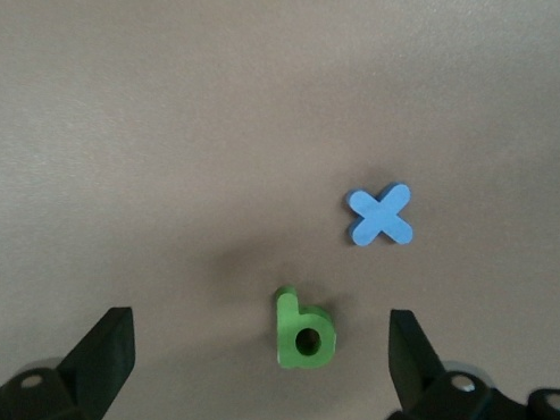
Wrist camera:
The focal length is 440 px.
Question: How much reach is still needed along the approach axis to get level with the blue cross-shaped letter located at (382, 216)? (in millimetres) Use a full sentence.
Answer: Projected onto the approach axis, the distance from the fingertips to the blue cross-shaped letter located at (382, 216) comes to 13 mm.

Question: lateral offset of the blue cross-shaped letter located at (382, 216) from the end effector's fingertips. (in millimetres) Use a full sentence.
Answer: Lining my fingers up with the blue cross-shaped letter located at (382, 216) takes a sideways move of 47 mm to the right.

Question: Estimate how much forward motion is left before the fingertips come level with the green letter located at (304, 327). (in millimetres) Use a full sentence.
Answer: Looking down the gripper's axis, the fingertips are behind the green letter located at (304, 327) by 12 mm.

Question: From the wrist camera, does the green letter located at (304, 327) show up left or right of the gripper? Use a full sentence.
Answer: To grasp the green letter located at (304, 327), the jaws have to slide right.

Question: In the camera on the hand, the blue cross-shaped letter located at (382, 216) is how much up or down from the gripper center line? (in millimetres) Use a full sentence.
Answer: Viewed through the wrist-mounted camera, the blue cross-shaped letter located at (382, 216) is displaced vertically from the gripper's boresight by 42 mm up.

